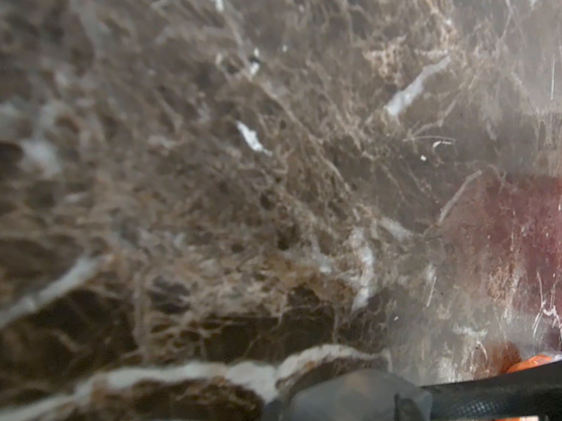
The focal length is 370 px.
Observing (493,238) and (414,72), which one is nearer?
(414,72)

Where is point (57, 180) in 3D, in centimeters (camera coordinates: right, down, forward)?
(-3.3, -0.4, 6.3)

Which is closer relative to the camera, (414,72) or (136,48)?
(136,48)

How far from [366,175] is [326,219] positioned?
20 millimetres

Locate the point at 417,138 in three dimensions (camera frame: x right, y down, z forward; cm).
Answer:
(4.8, -2.4, 12.3)

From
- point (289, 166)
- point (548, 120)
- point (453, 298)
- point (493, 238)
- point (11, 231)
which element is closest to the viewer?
point (11, 231)

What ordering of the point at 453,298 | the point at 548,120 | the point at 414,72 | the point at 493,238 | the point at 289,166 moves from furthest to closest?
the point at 548,120
the point at 493,238
the point at 453,298
the point at 414,72
the point at 289,166

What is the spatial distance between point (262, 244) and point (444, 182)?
0.087m

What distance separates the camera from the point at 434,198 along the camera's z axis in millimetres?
135

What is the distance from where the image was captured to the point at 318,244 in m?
0.100

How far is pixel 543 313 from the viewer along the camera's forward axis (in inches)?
10.54

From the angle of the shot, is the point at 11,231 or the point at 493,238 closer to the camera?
the point at 11,231

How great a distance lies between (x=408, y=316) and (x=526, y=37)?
0.149 meters

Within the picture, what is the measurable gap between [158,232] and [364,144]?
0.199 ft

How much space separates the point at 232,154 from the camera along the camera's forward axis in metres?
0.080

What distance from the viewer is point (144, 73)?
0.223ft

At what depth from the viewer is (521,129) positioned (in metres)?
0.185

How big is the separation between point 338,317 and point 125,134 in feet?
0.240

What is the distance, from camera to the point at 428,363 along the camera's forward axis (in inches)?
5.96

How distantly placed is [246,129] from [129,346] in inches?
1.79

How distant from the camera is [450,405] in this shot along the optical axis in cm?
11.2

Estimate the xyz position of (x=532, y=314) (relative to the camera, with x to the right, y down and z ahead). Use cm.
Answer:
(18.7, 7.2, 24.7)

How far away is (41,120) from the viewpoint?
61 mm
